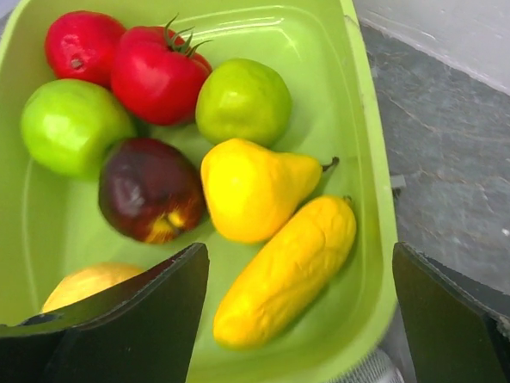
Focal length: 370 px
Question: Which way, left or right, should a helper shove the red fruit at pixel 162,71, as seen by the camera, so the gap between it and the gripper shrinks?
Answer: right

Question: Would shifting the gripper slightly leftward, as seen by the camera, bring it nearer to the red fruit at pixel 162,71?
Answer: yes

